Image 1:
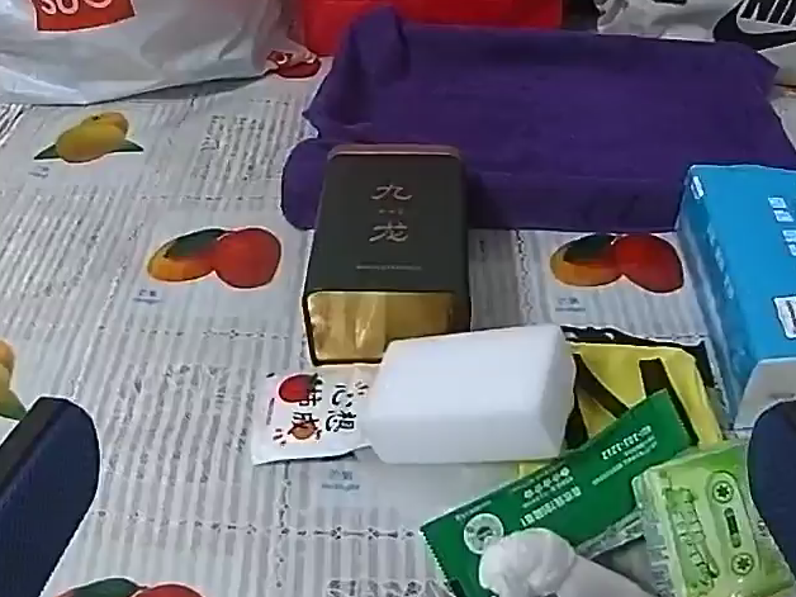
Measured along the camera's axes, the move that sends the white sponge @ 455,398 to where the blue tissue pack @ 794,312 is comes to 16.9 cm right, 2.1 cm up and 5.3 cm forward.
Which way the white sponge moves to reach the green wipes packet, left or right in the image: right.
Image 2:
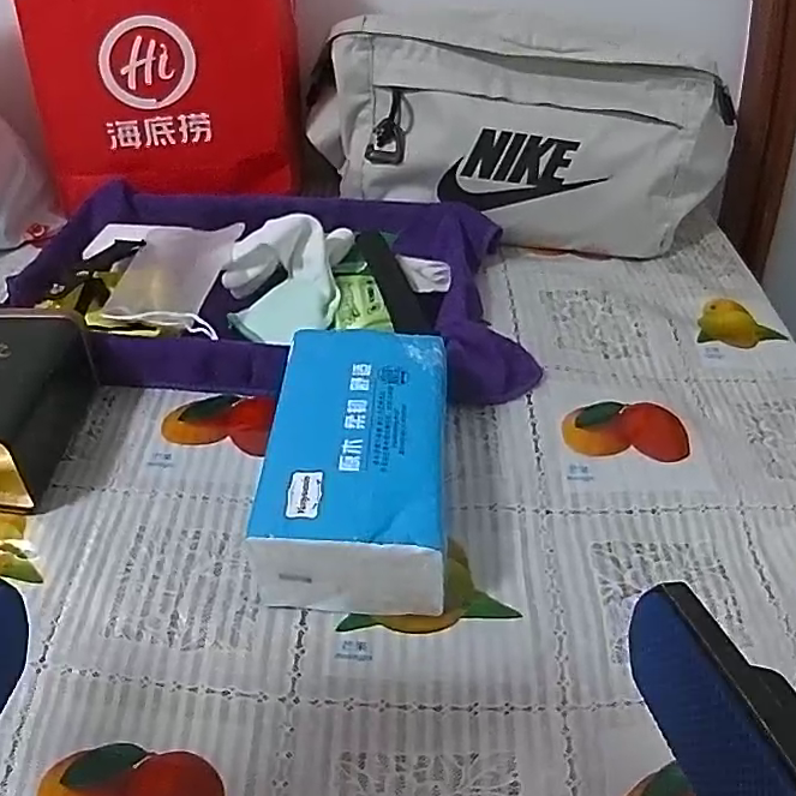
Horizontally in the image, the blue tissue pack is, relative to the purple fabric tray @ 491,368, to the left.
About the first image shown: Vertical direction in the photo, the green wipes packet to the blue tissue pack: up.
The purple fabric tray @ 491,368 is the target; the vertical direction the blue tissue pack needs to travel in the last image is up.
